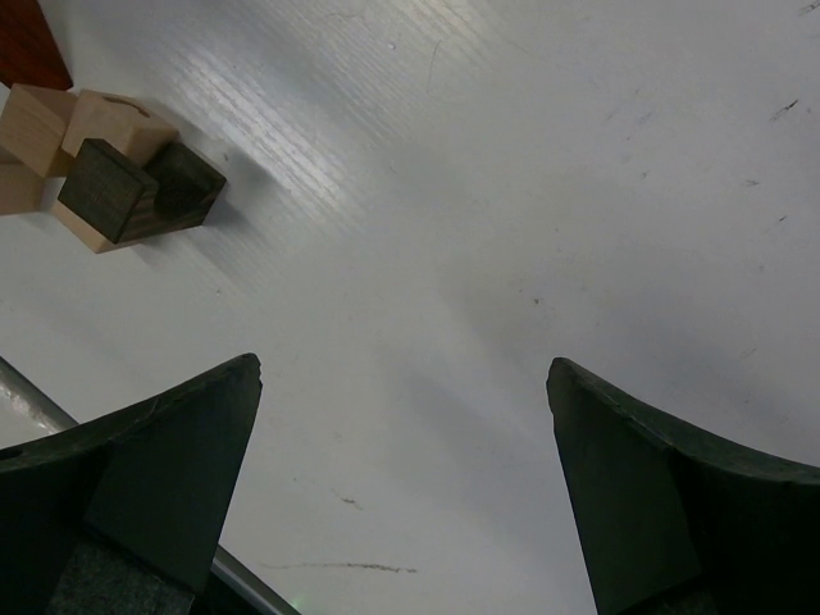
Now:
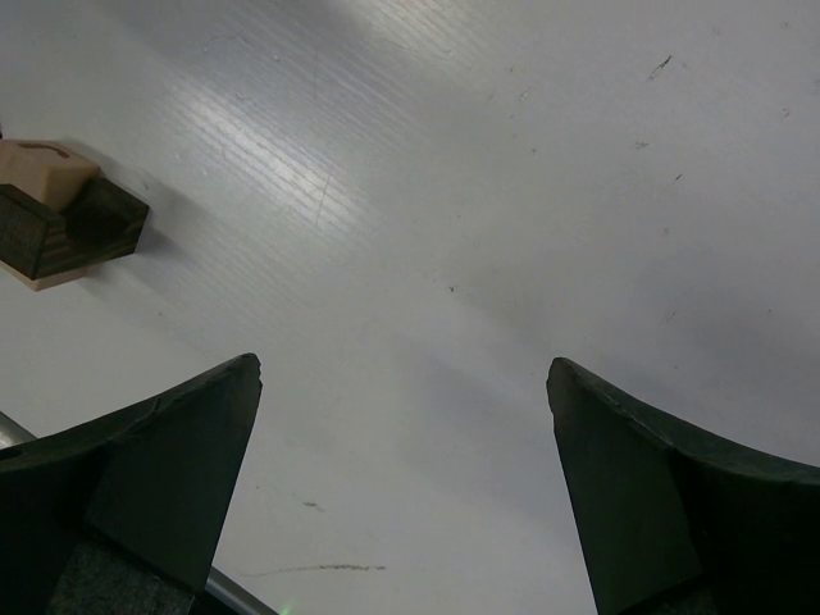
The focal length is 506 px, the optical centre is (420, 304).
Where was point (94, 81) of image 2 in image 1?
[188, 42]
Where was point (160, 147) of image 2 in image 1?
[249, 120]
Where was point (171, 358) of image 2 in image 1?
[223, 337]
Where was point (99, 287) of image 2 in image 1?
[157, 257]
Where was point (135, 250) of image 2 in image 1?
[203, 222]
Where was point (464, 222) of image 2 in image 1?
[559, 234]
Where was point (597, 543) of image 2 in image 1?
on the gripper
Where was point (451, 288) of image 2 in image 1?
[535, 299]
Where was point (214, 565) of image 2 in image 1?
[233, 554]
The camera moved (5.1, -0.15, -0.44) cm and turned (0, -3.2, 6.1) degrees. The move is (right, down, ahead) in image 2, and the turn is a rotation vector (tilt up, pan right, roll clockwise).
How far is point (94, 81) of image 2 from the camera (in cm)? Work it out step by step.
Same point in image 1: (188, 42)
Lens distortion: small
Corrected for the turn = (188, 42) rotated by (0, 3.2, -6.1) degrees = (196, 73)
Shift in x = 196 - 94 = 102 px
Pixels from centre = 196 - 420 = -224 px
Depth = (focal length * move right - pixels from centre * move ahead) / shift = (506 * 5.1 - (-224) * (-0.44)) / 102 = (2580.6 - 98.56) / 102 = 2482.04 / 102 = 24.3 cm
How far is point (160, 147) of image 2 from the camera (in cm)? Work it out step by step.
Same point in image 1: (249, 120)
Lens distortion: small
Corrected for the turn = (249, 120) rotated by (0, 3.2, -6.1) degrees = (262, 141)
Shift in x = 262 - 160 = 102 px
Pixels from centre = 262 - 420 = -158 px
Depth = (focal length * move right - pixels from centre * move ahead) / shift = (506 * 5.1 - (-158) * (-0.44)) / 102 = (2580.6 - 69.52) / 102 = 2511.08 / 102 = 24.6 cm
